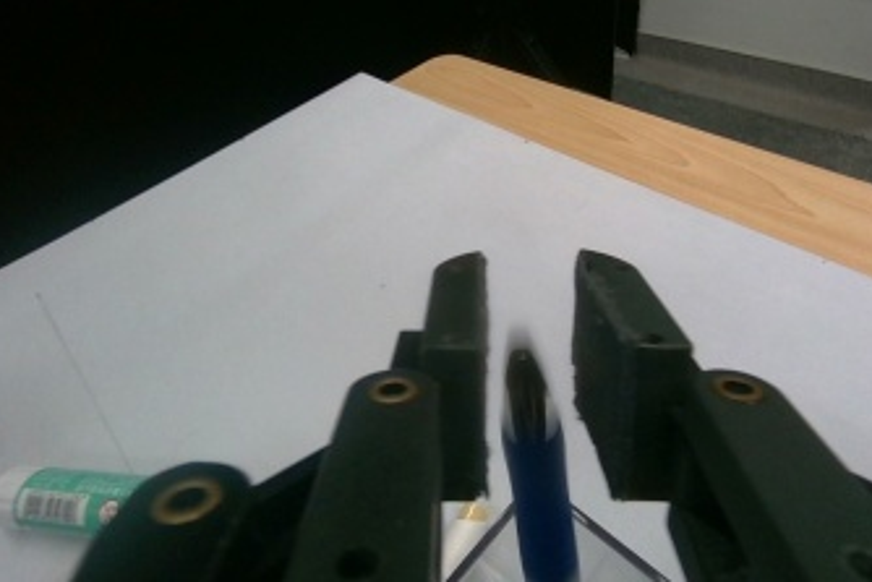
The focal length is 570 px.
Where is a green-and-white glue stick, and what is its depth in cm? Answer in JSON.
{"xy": [43, 497], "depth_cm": 22.4}
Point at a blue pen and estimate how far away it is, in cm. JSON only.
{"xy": [531, 437], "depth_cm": 8.6}
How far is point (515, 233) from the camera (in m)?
0.33
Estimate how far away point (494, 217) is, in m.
0.34
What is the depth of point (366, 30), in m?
0.88
